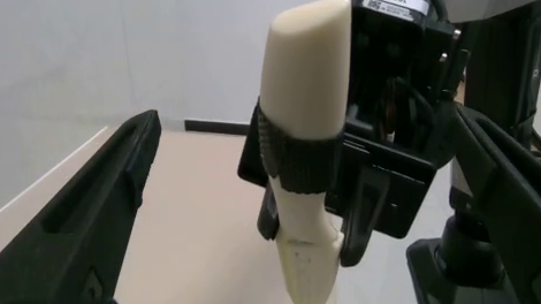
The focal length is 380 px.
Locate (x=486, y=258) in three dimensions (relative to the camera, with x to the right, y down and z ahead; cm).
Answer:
(27.4, 13.6, 47.2)

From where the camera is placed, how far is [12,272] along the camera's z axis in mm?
71

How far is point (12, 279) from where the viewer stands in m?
0.070

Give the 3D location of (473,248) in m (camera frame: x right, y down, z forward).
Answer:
(0.259, 0.123, 0.474)

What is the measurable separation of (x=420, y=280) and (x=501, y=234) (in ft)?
1.519

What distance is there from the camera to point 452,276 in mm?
499

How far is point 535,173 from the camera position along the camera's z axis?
0.096 metres

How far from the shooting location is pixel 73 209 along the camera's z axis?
8.9cm

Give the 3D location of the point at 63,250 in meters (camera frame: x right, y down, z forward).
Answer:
(-0.042, 0.020, 0.076)

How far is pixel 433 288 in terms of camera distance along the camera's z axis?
49.8cm

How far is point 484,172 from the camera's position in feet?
0.355

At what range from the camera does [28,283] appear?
7.0 centimetres

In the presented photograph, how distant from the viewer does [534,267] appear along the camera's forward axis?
87 mm
